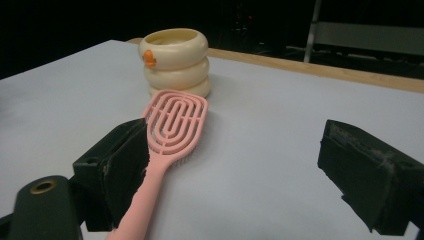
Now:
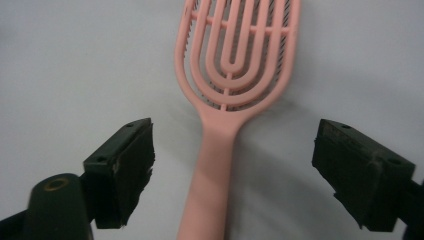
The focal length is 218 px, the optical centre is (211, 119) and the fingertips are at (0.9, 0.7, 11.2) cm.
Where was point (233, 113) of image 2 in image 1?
[166, 156]
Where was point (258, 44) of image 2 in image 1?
[184, 124]
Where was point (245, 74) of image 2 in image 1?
[175, 136]
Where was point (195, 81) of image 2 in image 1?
[147, 138]
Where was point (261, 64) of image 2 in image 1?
[184, 132]
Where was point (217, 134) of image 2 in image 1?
[154, 167]
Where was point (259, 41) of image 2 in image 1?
[185, 123]
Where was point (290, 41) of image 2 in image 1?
[200, 123]
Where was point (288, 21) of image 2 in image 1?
[200, 115]
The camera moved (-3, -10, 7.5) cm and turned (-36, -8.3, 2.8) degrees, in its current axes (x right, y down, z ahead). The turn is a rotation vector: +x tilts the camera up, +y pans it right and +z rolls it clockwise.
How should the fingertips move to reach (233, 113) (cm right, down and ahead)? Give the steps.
Same point in image 1: (166, 156)
Lens distortion: small
Without the rotation = (166, 156) rotated by (36, 8.3, -2.8) degrees = (195, 13)
Disparity in y = 13 - 113 = -100 px
Pixels from centre = 13 - 119 = -106 px
Depth = (focal length * move down - pixels from centre * move ahead) / disparity = (218 * (-10) - (-106) * 7.5) / (-100) = (-2180 - (-795)) / (-100) = -1385 / (-100) = 13.8 cm
Right of the camera = (x - centre x) * depth / focal length = (233 - 211) * 13.8 / 218 = 1.4 cm
Down from the camera = (y - centre y) * depth / focal length = (113 - 119) * 13.8 / 218 = -0.4 cm
Offset = (right, down, depth) - fingertips = (1.4, -0.4, 13.8) - (0.9, 0.7, 11.2) = (0.5, -1.1, 2.6) cm
Between the fingers? no
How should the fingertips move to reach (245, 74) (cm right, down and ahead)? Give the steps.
Same point in image 1: (175, 136)
Lens distortion: small
Without the rotation = (175, 136) rotated by (36, 8.3, -2.8) degrees = (202, -13)
Disparity in y = -13 - 74 = -87 px
Pixels from centre = -13 - 119 = -132 px
Depth = (focal length * move down - pixels from centre * move ahead) / disparity = (218 * (-10) - (-132) * 7.5) / (-87) = (-2180 - (-990)) / (-87) = -1190 / (-87) = 13.7 cm
Right of the camera = (x - centre x) * depth / focal length = (245 - 211) * 13.7 / 218 = 2.1 cm
Down from the camera = (y - centre y) * depth / focal length = (74 - 119) * 13.7 / 218 = -2.8 cm
Offset = (right, down, depth) - fingertips = (2.1, -2.8, 13.7) - (0.9, 0.7, 11.2) = (1.2, -3.5, 2.5) cm
Between the fingers? no
